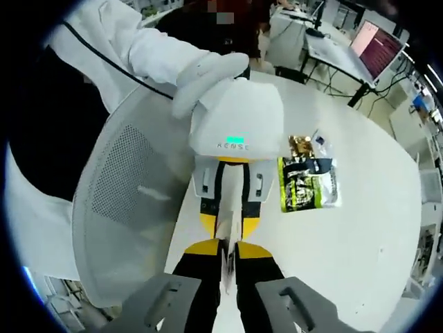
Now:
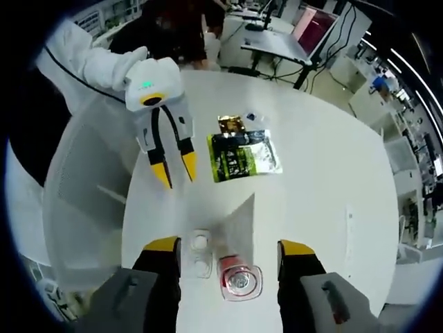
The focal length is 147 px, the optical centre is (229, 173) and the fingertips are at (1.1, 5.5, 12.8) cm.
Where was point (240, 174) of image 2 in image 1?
[305, 206]
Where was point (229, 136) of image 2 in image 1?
[300, 161]
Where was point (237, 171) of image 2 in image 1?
[303, 201]
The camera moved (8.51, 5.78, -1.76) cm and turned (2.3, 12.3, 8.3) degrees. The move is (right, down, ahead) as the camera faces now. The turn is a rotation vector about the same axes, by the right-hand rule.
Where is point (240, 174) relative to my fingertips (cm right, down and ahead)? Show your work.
Same point in image 1: (305, 206)
Lens distortion: too large to triangulate
Depth ≈ 31.4 cm
Right of the camera = (x − centre x) × depth / focal length = (240 − 229) × 31.4 / 147 = 2.3 cm
Down from the camera = (y − centre y) × depth / focal length = (174 − 173) × 31.4 / 147 = 0.2 cm
From the fingertips = (right, down, depth) − fingertips = (2.3, 0.2, 31.4) − (1.1, 5.5, 12.8) = (1.2, -5.3, 18.6) cm
Is that point where the fingertips would close? no
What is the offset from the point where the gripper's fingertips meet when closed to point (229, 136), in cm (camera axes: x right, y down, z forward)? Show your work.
Same point in image 1: (300, 161)
Lens distortion: too large to triangulate
Depth ≈ 34.5 cm
Right of the camera ≈ 0.0 cm
Down from the camera ≈ -8.9 cm
From the fingertips = (right, down, depth) − fingertips = (0.0, -8.9, 34.5) − (1.1, 5.5, 12.8) = (-1.1, -14.4, 21.7) cm
Is that point where the fingertips would close? no
